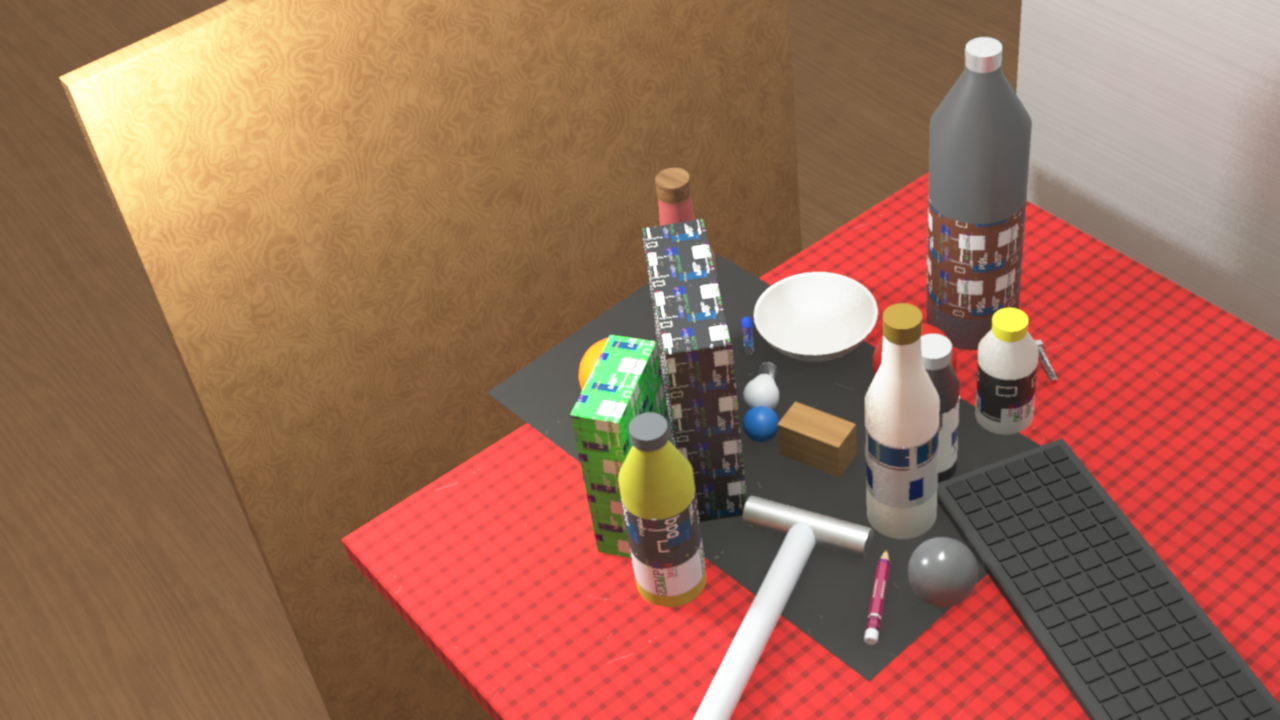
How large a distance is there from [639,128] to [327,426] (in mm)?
483

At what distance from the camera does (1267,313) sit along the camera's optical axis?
5.437 ft

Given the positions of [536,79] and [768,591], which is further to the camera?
[536,79]

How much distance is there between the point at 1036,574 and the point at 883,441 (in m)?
0.168

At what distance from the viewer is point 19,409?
2.892 metres

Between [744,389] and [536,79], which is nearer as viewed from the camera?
[744,389]

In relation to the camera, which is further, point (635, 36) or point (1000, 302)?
point (635, 36)

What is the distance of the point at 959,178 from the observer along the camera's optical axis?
1403 millimetres

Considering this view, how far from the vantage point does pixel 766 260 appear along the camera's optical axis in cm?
209.2

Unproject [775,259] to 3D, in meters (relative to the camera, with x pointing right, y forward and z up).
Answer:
(0.178, 2.103, 0.132)

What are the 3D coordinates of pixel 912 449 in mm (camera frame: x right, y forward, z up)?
(221, 1301, -73)

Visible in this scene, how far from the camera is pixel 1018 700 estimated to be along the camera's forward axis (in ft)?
4.097

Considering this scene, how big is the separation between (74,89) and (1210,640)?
3.394ft

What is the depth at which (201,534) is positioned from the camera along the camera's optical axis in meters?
2.621

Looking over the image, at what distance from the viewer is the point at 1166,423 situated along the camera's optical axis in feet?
4.727

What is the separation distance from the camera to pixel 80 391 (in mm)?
2910

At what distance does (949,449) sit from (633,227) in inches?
24.46
